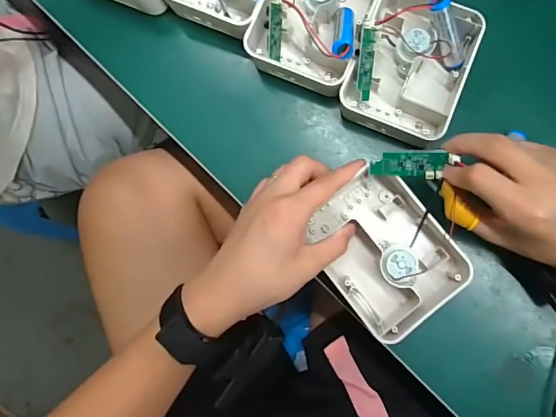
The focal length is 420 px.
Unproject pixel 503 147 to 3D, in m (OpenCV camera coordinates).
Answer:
(0.152, -0.041, 0.261)

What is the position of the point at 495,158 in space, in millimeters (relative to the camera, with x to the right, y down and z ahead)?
(150, -35, 269)

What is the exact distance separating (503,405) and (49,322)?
1131 millimetres

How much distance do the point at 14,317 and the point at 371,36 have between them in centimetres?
116.4

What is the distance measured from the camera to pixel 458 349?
383 millimetres

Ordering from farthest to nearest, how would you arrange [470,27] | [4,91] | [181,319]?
1. [4,91]
2. [470,27]
3. [181,319]

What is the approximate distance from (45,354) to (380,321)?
109.2 centimetres

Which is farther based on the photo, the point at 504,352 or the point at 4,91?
the point at 4,91

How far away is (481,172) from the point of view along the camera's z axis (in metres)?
0.267

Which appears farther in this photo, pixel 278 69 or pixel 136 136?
pixel 136 136

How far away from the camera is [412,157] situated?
31.6 cm

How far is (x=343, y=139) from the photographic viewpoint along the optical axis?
1.315 ft

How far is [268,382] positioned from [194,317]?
9.87 inches

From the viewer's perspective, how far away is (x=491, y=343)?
377 mm

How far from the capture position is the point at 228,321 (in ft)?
1.059

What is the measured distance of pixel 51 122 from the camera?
59.8 centimetres

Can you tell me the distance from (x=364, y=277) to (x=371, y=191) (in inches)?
3.06

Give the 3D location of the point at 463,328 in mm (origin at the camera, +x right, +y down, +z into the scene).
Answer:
(175, 112, 383)

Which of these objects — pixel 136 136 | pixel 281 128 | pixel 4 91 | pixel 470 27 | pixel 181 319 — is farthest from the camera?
pixel 136 136

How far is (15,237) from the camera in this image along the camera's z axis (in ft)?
3.718

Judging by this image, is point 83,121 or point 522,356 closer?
point 522,356

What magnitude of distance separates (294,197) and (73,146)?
1.411 feet

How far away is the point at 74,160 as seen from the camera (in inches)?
24.77
